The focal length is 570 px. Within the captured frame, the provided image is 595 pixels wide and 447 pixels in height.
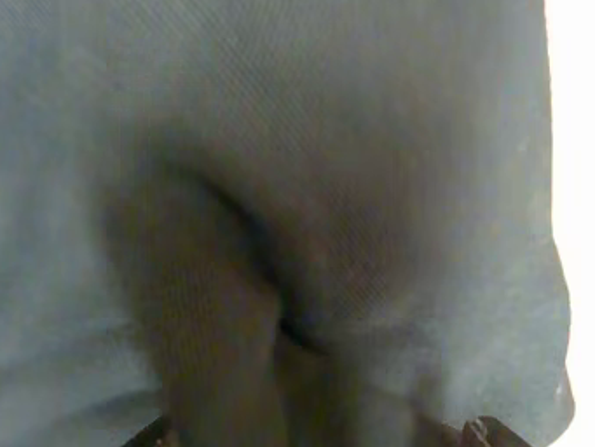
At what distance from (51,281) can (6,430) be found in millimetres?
37

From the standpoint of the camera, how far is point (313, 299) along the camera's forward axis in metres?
0.114

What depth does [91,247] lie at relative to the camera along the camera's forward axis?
0.122m

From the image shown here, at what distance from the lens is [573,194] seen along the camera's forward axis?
16.4 centimetres

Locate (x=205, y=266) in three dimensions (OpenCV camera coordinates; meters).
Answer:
(-0.018, 0.009, 0.114)

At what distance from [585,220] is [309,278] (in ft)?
0.325

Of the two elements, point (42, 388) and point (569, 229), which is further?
point (569, 229)

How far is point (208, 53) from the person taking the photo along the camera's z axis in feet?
0.358

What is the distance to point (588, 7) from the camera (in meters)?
0.160

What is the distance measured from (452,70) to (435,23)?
10 mm

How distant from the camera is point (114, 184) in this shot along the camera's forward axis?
4.62 inches

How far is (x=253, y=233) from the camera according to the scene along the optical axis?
11.5cm

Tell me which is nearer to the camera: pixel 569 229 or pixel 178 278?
pixel 178 278

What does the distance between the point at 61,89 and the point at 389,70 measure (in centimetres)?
6.6

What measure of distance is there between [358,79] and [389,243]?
0.110 ft

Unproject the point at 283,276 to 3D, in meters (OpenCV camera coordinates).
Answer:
(-0.003, 0.011, 0.115)

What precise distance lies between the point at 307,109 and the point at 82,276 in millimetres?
60

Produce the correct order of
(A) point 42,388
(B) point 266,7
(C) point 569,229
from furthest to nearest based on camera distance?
(C) point 569,229, (A) point 42,388, (B) point 266,7

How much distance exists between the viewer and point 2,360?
12.7 centimetres

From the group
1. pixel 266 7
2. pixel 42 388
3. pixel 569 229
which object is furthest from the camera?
pixel 569 229

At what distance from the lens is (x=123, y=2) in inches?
4.30

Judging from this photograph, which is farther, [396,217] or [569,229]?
[569,229]

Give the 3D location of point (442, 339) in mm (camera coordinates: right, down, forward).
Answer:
(31, 25, 118)
